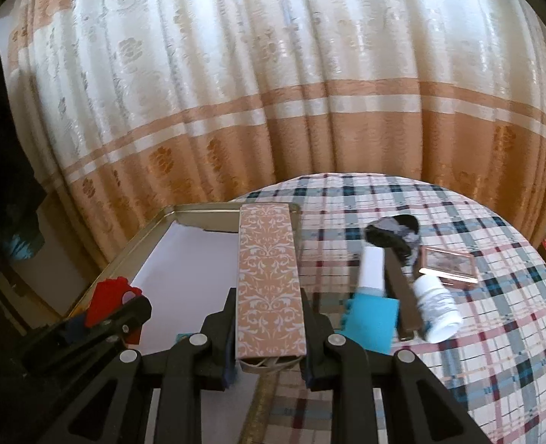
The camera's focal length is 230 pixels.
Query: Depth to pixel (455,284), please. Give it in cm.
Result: about 18 centimetres
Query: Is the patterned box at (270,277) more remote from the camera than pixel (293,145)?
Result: no
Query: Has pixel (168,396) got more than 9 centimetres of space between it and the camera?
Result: no
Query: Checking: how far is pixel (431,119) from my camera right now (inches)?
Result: about 15 inches
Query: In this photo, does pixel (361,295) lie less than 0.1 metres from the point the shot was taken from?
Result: no
